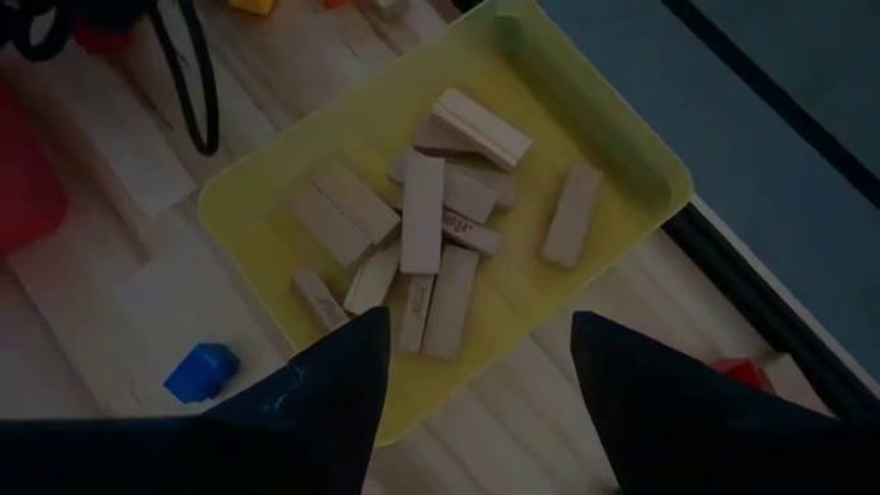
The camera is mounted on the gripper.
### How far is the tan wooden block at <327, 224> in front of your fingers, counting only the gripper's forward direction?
193 mm

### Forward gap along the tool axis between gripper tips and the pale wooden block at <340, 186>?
211 mm

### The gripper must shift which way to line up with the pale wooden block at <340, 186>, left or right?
Left

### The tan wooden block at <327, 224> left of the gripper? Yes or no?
Yes

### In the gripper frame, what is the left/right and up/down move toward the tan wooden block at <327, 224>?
Left: 89 mm, then down: 35 mm

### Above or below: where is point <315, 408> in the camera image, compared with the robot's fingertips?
Below

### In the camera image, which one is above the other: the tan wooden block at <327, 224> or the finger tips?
The tan wooden block at <327, 224>

